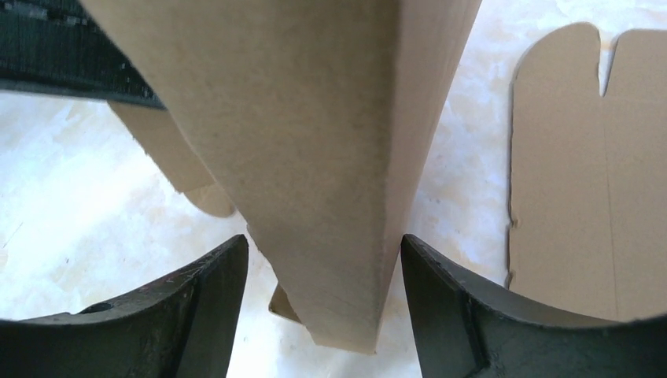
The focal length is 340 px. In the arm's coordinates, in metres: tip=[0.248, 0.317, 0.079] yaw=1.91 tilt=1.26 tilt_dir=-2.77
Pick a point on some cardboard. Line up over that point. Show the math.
Cardboard: at (589, 138)
Going straight down, the gripper lands at: (335, 265)
Error right in the image ≈ 0.169 m
Error up in the image ≈ 0.080 m
Image right, in the arm's axes = (cos(yaw), sin(yaw)) = (cos(1.91), sin(1.91)) = (-0.333, 0.943)
Image up, in the arm's axes = (-sin(yaw), cos(yaw)) = (-0.943, -0.333)
Move = error right × image right + error up × image up = 0.169 × (-0.333, 0.943) + 0.080 × (-0.943, -0.333) = (-0.132, 0.133) m
New position = tip + move = (0.248, 0.317) + (-0.132, 0.133) = (0.116, 0.450) m
Length of the move = √((-0.132)² + 0.133²) = 0.187 m
Lined up before the move (within 0.02 m)? 0.187 ≥ 0.02, so no
